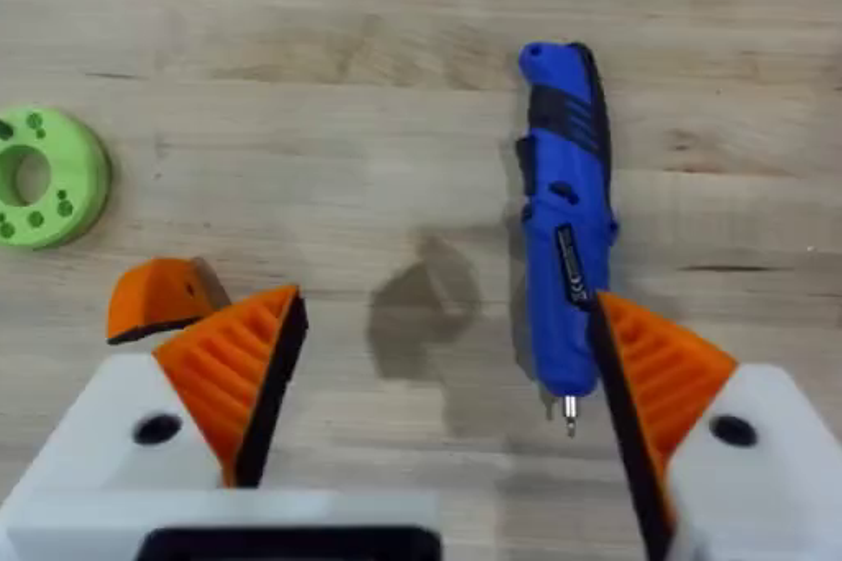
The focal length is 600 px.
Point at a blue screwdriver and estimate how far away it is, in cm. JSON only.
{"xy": [562, 217], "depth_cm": 33.5}
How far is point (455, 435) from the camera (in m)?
0.377
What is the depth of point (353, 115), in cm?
38.2
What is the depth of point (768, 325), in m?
0.372
